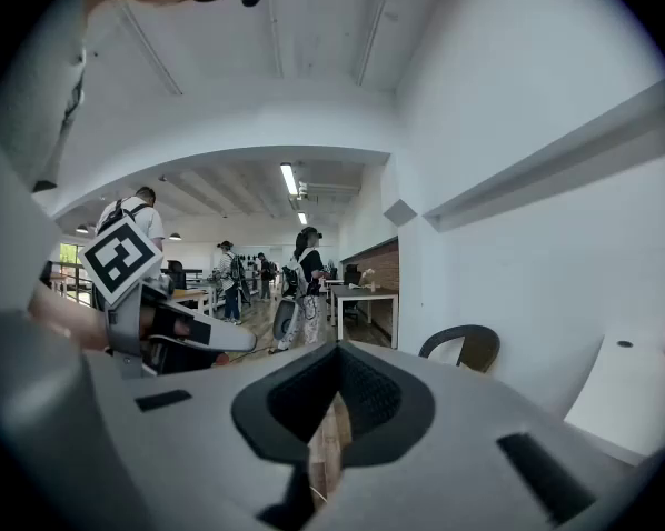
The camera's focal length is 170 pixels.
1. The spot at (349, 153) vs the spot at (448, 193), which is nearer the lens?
The spot at (448, 193)
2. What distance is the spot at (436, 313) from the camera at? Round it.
Around 4 ft
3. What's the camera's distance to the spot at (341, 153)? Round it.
Around 5 ft
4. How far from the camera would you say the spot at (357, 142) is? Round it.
Around 4 ft
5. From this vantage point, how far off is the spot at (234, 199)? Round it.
Around 15 ft
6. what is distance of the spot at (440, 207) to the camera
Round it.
Around 3 ft
